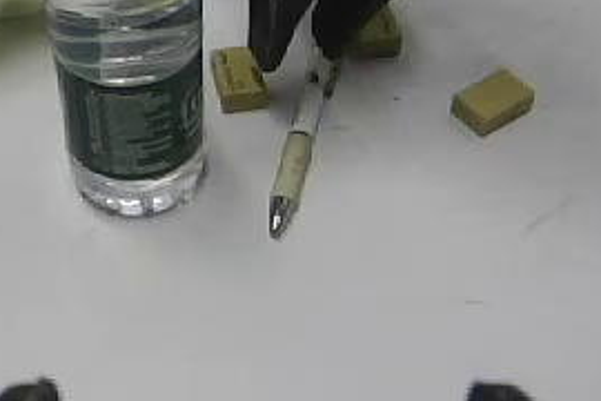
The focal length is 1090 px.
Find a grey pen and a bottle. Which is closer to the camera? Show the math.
Grey pen: pixel (319, 85), depth ≈ 51.1 cm
Bottle: pixel (123, 1), depth ≈ 37.2 cm
Comparison: 37.2 < 51.1
Closer to the camera: bottle
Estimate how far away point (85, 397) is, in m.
0.398
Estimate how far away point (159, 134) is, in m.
0.420
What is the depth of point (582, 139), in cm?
49.3
